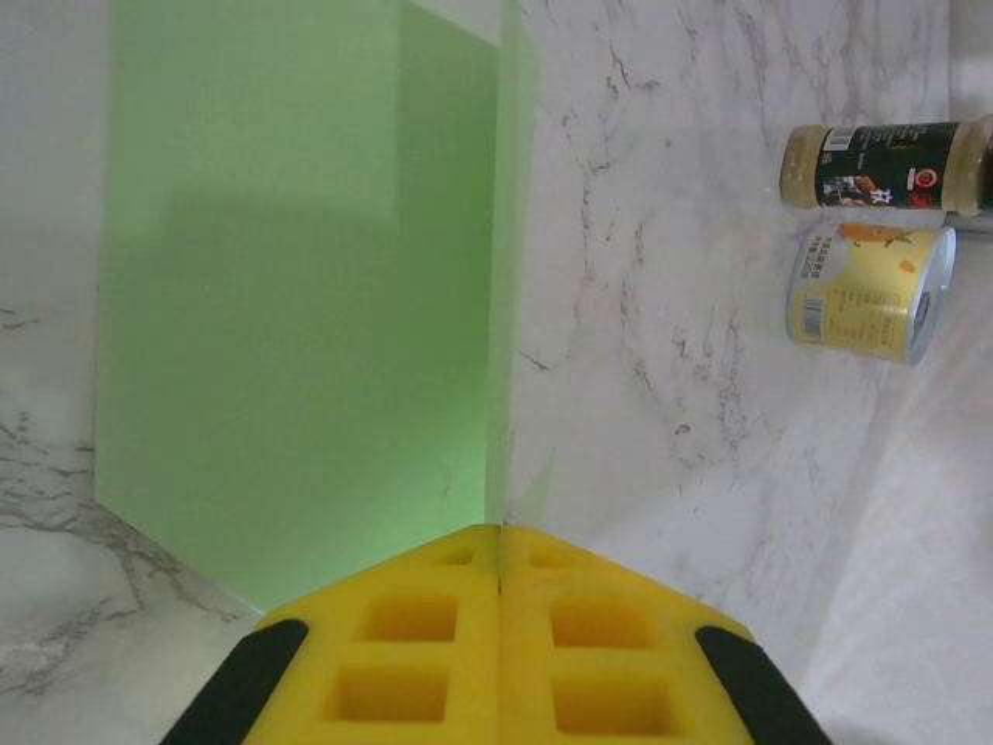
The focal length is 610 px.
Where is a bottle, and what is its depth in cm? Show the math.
Pixel: (911, 166)
Edge pixels: (886, 126), (886, 205)
Apparent span = 205 − 126 = 79 px
Physical span ≈ 3.4 cm
Depth = focal length × physical span / apparent span = 610 × 3.4 / 79 = 26.3 cm
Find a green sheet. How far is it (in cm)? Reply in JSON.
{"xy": [304, 373], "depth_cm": 12.9}
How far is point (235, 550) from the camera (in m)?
0.127
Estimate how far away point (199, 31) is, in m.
0.101
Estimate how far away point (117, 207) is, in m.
0.098
